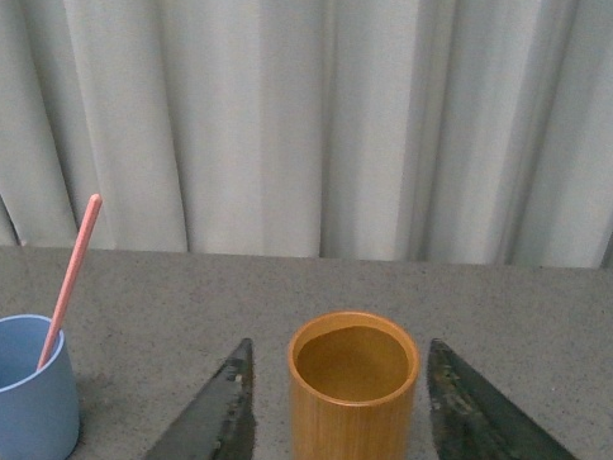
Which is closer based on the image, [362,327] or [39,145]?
[362,327]

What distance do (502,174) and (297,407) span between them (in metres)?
0.394

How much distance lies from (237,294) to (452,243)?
28.8cm

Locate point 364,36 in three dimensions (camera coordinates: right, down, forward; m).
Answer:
(0.060, -0.201, 0.528)

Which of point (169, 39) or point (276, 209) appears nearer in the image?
point (169, 39)

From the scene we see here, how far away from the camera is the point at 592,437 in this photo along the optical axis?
16.27 inches

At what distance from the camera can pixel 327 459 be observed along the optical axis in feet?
1.038

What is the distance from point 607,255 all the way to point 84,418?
2.091ft

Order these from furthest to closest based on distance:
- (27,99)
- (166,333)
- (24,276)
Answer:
(24,276) → (27,99) → (166,333)

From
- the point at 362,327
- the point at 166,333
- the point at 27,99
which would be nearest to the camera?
the point at 362,327

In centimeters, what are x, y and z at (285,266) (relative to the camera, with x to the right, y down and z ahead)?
(-2.6, 4.5, 61.9)

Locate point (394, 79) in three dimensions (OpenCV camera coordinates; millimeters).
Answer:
(92, -158, 533)

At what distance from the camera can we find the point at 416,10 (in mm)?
497

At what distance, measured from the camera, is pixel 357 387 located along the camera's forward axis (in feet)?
1.225

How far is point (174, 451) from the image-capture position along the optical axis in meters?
0.069

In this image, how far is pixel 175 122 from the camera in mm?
588

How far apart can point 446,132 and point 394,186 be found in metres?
0.099

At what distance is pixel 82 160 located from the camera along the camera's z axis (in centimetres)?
60.0

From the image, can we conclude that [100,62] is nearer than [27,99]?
Yes

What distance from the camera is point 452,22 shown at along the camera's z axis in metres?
0.541

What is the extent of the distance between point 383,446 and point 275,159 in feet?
1.121

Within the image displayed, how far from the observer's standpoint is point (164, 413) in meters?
0.424

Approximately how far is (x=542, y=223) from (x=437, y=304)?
8.13 inches
